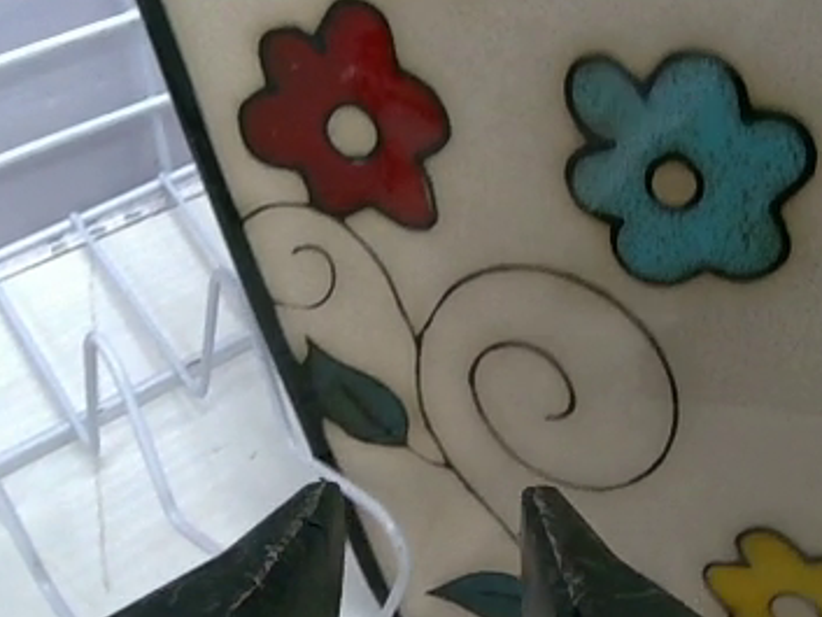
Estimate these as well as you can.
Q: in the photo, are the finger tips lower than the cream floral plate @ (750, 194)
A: Yes.
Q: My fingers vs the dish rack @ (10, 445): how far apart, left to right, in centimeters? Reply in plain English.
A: Should be 12.0 cm to the left.
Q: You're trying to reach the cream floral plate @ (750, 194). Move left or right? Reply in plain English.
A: Should be right.
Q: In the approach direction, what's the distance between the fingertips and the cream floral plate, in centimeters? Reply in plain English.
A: Still 1.0 cm.
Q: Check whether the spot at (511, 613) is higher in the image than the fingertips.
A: No.
